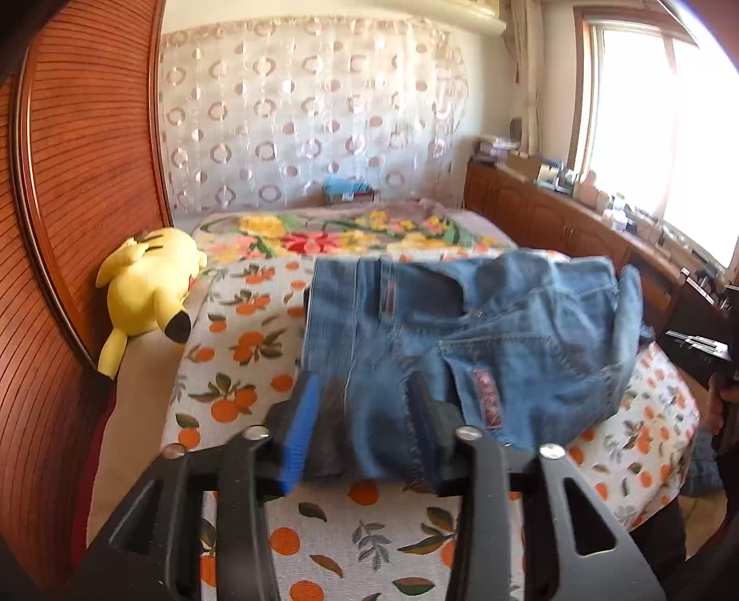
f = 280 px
Question: how far away is the spot at (x=365, y=68) from the camera in this shot
Answer: 1.39 m

Question: how far away is the spot at (x=421, y=180) from the camera in this shot
Answer: 1.97 m

Question: how far away is the spot at (x=347, y=192) from the camera in this shot
Answer: 1.80 m

Question: how far away is the spot at (x=530, y=424) from the camera in this shot
Answer: 0.18 m

Question: how far away is the spot at (x=397, y=361) from the camera in this shot
Answer: 0.22 m

Question: how far away is the spot at (x=305, y=281) from the camera in this shot
Answer: 0.36 m

Question: How far from the camera would you say the spot at (x=301, y=85) is?
Answer: 1.39 m

Question: Tell me the distance between the spot at (x=365, y=68) and the spot at (x=421, y=180).
Answer: 0.96 m

